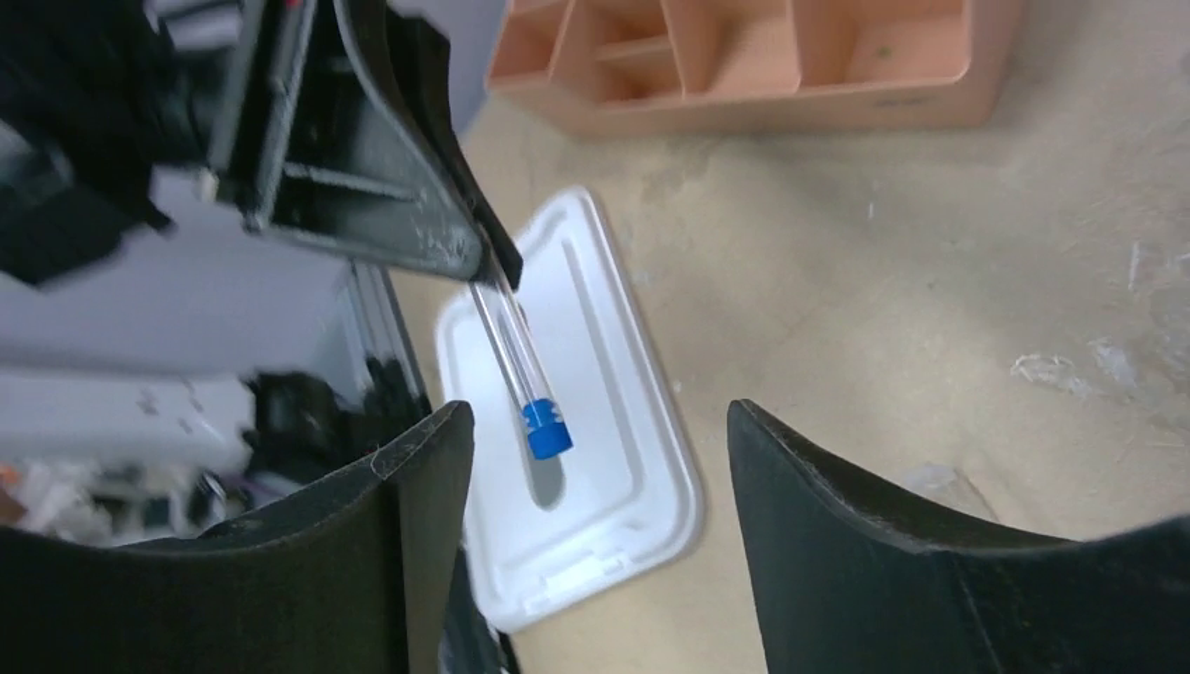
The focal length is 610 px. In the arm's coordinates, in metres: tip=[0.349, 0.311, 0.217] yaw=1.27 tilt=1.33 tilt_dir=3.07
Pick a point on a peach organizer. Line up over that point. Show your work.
Peach organizer: at (622, 66)
Where the gripper would land: (892, 480)
Offset right in the picture ≈ -0.115 m
Offset up in the picture ≈ 0.284 m
Picture right, in the arm's axes = (cos(yaw), sin(yaw)) = (cos(1.27), sin(1.27)) = (0.296, 0.955)
Picture up, in the arm's axes = (-sin(yaw), cos(yaw)) = (-0.955, 0.296)
Move = offset right × picture right + offset up × picture up = -0.115 × (0.296, 0.955) + 0.284 × (-0.955, 0.296) = (-0.305, -0.026) m
New position = tip + move = (0.349, 0.311) + (-0.305, -0.026) = (0.044, 0.285) m
Length of the move = √((-0.305)² + (-0.026)²) = 0.306 m
Already lined up (within 0.02 m)? 0.306 ≥ 0.02, so no
